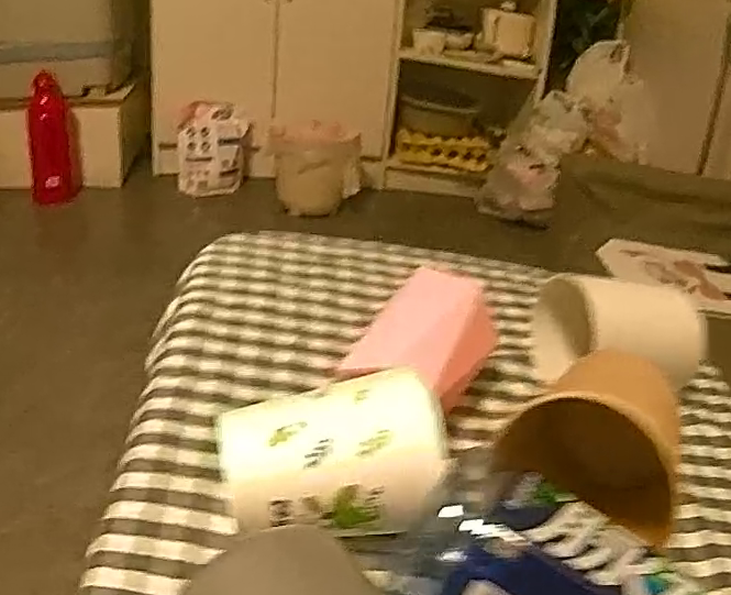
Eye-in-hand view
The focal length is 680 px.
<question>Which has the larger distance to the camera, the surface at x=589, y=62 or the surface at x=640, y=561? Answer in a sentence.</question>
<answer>The surface at x=589, y=62 is deeper.</answer>
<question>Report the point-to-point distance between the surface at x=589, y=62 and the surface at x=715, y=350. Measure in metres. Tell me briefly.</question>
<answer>1.40 m</answer>
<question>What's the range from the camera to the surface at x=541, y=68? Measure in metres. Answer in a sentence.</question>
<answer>It's roughly 2.08 m from the lens.</answer>
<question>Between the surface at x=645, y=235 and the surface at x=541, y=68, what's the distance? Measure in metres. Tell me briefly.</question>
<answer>Roughly 1.06 m.</answer>
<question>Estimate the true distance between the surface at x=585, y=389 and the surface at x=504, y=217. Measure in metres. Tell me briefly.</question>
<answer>Best guess: 1.87 m.</answer>
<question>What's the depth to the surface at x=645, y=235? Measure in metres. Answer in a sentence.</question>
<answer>That's 1.22 m.</answer>
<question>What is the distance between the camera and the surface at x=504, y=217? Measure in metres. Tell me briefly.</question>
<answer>Close to 2.07 m.</answer>
